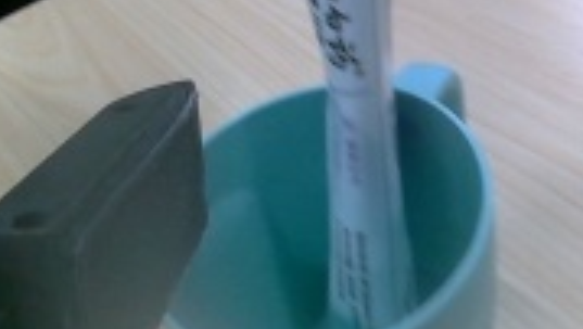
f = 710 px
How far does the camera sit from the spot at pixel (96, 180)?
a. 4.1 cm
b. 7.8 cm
b
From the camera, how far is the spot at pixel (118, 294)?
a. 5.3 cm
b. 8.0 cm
b
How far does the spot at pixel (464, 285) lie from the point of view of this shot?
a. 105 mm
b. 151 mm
b
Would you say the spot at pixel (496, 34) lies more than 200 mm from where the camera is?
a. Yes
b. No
a
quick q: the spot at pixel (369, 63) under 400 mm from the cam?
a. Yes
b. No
a
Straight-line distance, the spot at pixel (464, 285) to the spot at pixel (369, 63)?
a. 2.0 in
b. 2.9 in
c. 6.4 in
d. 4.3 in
a
